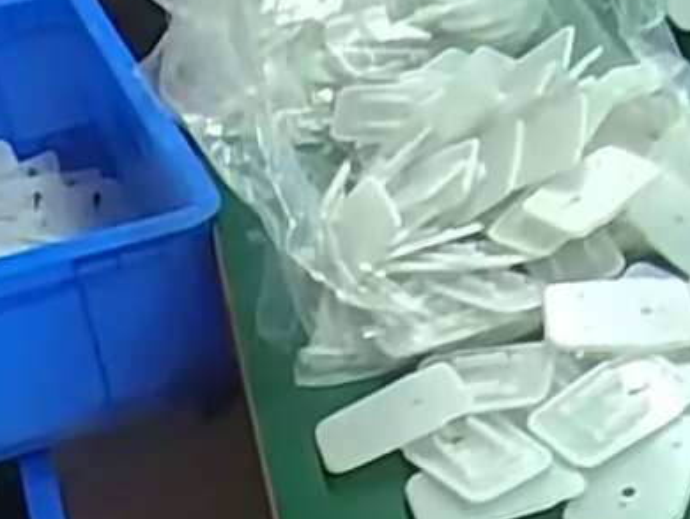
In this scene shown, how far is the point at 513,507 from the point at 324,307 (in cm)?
14.3

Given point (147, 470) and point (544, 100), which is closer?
point (544, 100)

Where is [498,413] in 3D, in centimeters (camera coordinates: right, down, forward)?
(6.6, 6.6, 49.9)

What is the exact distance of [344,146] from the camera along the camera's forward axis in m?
0.696

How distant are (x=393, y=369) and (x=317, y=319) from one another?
0.145ft

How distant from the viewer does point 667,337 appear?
0.506m

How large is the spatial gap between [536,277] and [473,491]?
4.98 inches

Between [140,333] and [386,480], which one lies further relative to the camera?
[140,333]

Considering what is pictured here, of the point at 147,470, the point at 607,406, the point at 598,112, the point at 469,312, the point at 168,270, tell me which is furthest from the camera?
the point at 147,470

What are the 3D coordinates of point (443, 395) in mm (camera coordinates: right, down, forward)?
(43, 60, 511)

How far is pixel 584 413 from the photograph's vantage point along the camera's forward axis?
19.09 inches

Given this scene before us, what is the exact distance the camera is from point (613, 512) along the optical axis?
0.451 metres

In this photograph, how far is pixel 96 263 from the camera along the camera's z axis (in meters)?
0.663

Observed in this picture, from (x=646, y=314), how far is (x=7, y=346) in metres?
0.364

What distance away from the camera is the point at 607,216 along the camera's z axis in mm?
553

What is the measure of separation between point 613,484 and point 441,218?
17.5 centimetres

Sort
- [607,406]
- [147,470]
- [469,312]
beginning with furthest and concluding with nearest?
[147,470], [469,312], [607,406]

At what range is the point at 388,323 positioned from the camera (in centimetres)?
54.4

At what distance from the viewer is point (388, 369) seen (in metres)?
0.538

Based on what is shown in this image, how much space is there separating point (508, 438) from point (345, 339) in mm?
94

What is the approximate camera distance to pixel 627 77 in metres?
0.616

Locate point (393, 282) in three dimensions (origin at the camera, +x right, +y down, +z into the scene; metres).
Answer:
(0.023, 0.011, 0.554)
